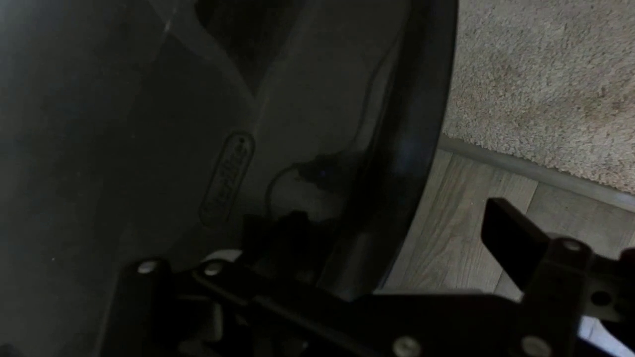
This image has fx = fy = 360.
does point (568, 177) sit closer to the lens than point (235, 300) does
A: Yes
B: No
B

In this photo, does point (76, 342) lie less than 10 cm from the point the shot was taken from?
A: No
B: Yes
A

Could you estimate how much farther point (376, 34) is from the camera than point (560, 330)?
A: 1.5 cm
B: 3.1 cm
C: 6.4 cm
C

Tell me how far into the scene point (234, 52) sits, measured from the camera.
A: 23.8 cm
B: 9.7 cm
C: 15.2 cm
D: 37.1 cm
C

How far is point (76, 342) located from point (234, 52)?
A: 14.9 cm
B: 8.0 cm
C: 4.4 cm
A

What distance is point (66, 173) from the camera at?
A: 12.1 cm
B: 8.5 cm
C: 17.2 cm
C

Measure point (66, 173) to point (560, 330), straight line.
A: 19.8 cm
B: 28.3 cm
A

